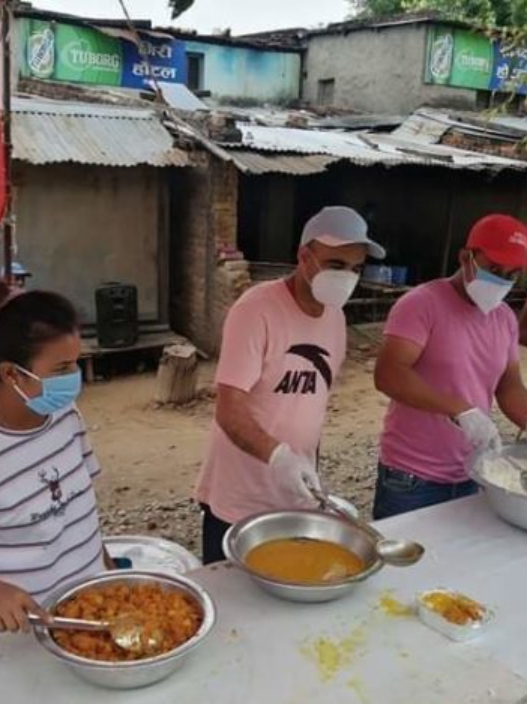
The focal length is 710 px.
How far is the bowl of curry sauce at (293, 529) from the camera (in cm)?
166.3
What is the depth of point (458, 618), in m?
1.503
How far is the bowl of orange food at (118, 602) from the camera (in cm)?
133.6
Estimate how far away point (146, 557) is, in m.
2.778
